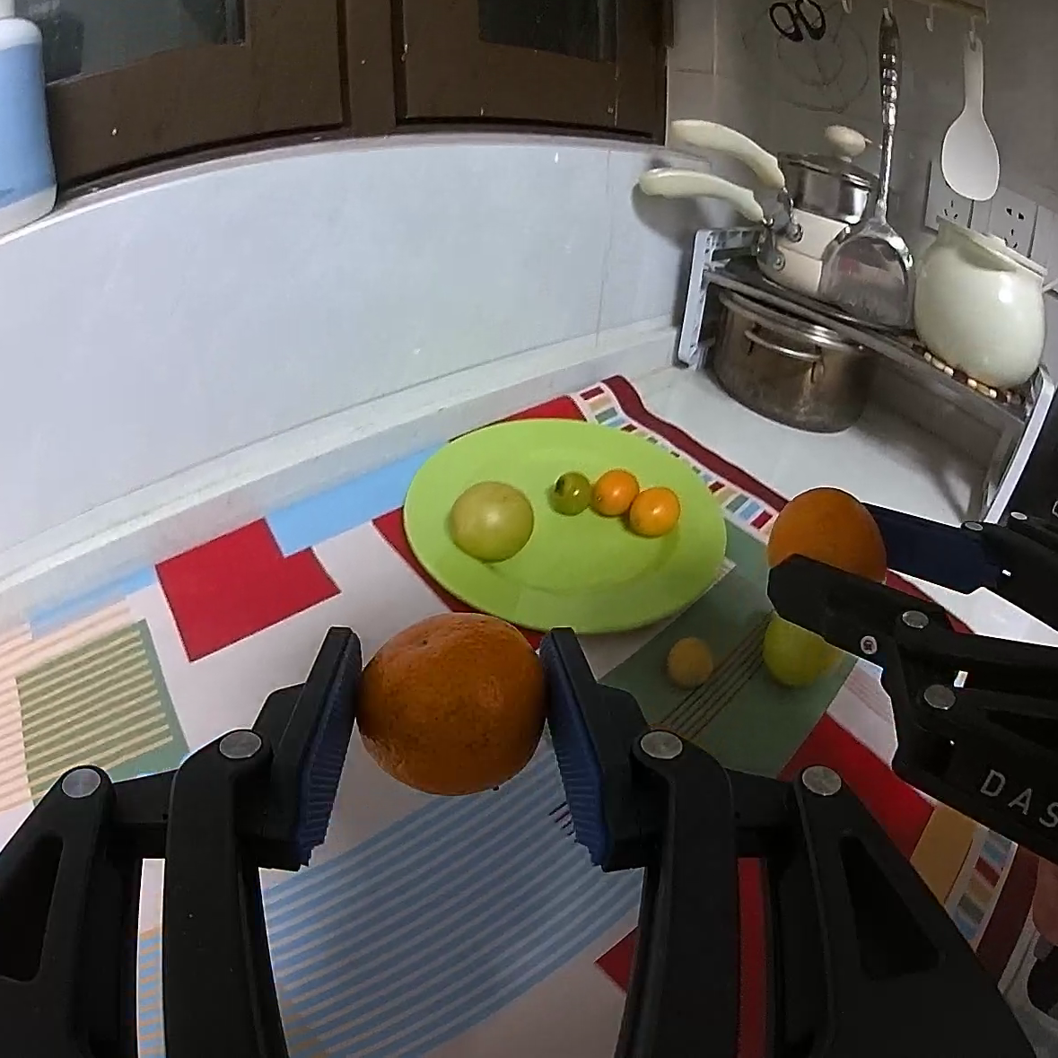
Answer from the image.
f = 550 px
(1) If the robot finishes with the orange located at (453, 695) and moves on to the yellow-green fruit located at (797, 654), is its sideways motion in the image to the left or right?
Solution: Right
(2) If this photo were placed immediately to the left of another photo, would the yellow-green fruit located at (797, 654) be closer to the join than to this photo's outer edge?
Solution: Yes
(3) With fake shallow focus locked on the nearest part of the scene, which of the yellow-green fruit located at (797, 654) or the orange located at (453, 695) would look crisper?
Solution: The orange
